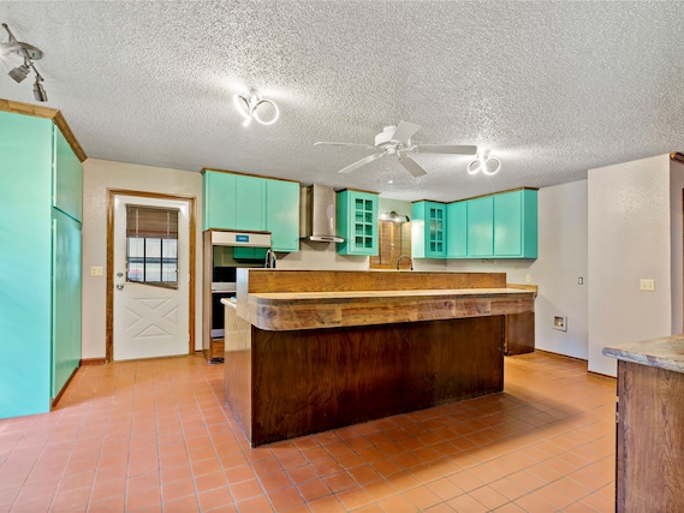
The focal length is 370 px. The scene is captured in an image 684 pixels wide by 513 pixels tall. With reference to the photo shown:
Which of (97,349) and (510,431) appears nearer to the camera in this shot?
(510,431)

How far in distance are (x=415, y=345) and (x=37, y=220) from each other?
10.2ft

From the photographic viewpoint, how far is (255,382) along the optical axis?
8.02 feet

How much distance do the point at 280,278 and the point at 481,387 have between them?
2.21m

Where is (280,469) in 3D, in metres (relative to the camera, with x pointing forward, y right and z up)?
(2.19, -0.36, -1.24)

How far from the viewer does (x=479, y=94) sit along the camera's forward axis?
8.08ft

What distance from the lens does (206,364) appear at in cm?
440

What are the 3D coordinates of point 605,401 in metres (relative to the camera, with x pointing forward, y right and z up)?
(3.24, 2.35, -1.30)

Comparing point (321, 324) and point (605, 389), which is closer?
point (321, 324)

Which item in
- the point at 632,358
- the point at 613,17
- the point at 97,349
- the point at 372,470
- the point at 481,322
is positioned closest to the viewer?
the point at 632,358

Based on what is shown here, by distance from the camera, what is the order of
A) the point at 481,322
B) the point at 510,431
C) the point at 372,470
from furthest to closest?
the point at 481,322 > the point at 510,431 > the point at 372,470

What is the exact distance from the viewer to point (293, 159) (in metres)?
4.07

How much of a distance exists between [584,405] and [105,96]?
4.50m

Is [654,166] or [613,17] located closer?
[613,17]

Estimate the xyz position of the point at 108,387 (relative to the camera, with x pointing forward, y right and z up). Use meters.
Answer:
(3.57, -2.19, -1.23)

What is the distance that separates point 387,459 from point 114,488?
4.94 ft

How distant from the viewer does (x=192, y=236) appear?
4.76 meters

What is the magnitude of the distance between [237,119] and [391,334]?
6.93 ft

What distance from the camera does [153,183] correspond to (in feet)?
15.0

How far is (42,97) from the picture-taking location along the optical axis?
2.30m

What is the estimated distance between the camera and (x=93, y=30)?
192cm

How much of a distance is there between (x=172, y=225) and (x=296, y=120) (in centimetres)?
254

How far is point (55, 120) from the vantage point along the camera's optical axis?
119 inches
